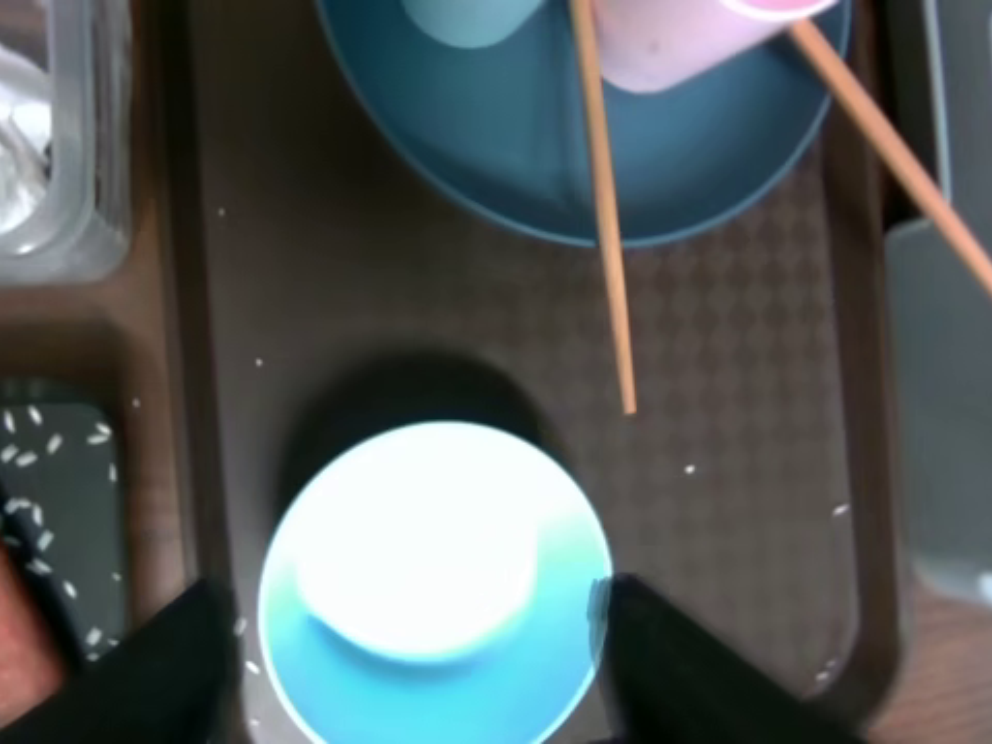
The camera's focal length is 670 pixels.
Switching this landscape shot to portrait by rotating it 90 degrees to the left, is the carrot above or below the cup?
Below.

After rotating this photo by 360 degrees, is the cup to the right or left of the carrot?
Right.

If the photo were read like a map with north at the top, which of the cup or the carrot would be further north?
The cup.

